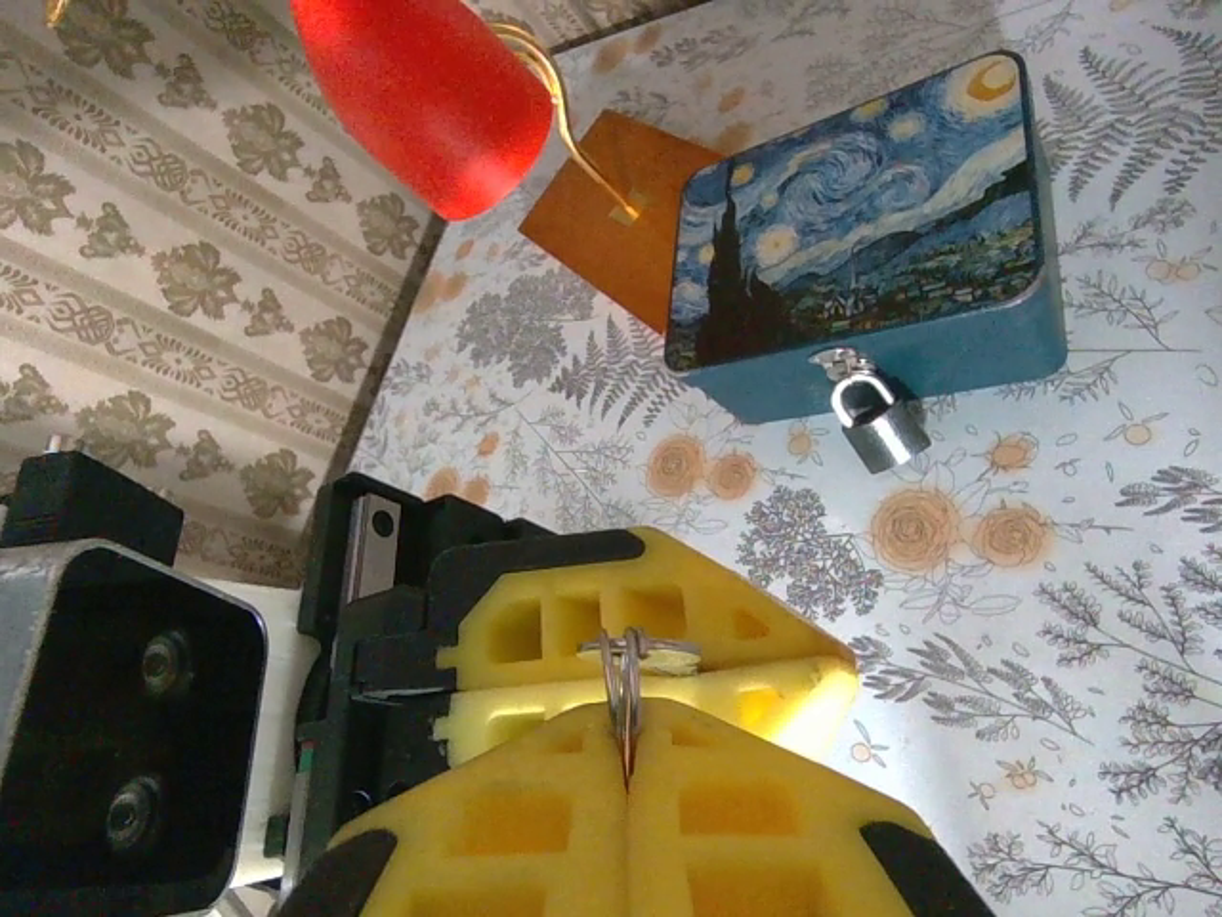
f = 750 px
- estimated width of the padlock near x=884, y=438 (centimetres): 3.0
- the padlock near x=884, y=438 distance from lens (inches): 13.9
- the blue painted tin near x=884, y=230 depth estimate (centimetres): 32.7
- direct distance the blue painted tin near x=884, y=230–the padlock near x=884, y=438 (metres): 0.095
